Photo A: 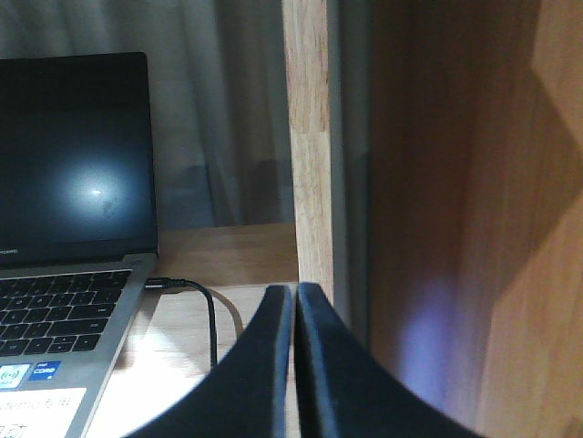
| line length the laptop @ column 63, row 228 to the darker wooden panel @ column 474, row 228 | 40.7 cm |
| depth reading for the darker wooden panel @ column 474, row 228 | 39.9 cm |
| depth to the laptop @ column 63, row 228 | 48.0 cm |
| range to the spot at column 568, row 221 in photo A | 28.6 cm |
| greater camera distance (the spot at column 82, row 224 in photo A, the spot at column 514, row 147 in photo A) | The spot at column 82, row 224 in photo A |
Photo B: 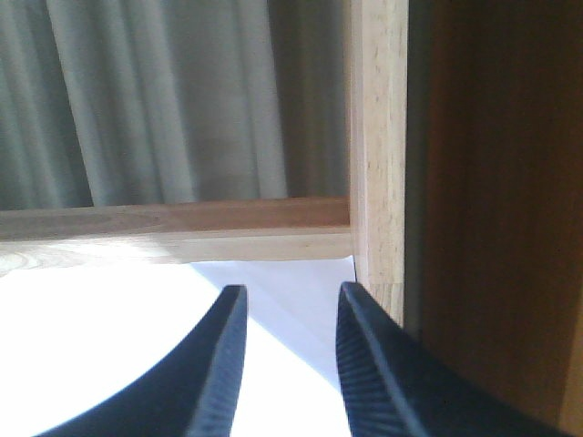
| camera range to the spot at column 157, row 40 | 60.3 cm |
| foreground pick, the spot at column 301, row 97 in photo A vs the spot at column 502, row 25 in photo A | The spot at column 301, row 97 in photo A |
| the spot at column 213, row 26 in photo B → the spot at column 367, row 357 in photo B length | 60.5 cm |
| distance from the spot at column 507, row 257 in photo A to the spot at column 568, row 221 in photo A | 7.6 cm |
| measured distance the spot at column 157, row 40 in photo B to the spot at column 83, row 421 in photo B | 61.2 cm |
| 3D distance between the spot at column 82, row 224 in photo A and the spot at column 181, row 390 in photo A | 24.6 cm |
